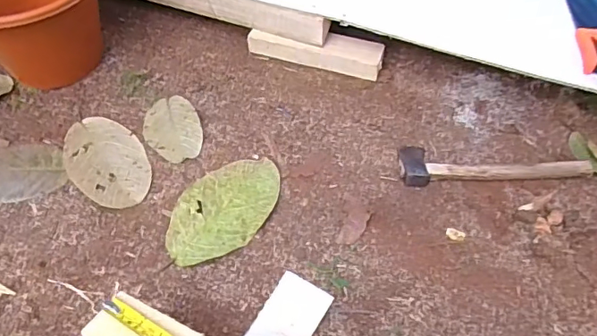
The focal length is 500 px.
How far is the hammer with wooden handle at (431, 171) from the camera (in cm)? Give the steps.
Edge pixels: (400, 166), (592, 166)
Actual span ≈ 27.5 cm
Apparent span = 592 − 400 = 192 px
Depth = focal length × actual span ÷ apparent span = 500 × 27.5 ÷ 192 = 71.6 cm
